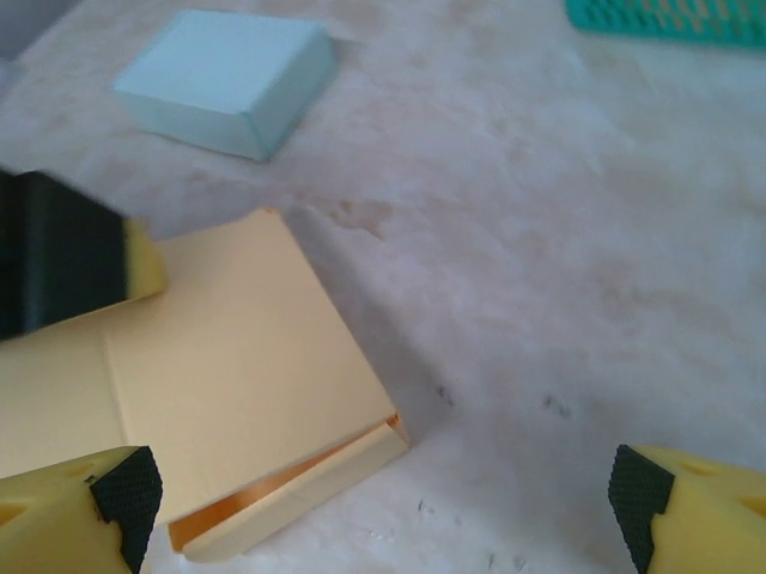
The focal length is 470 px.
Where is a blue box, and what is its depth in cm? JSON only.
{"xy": [228, 78], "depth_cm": 34.0}
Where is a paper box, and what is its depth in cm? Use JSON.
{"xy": [239, 371], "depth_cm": 20.0}
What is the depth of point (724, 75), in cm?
28.9
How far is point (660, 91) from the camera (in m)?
0.295
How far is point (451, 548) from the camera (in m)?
0.207
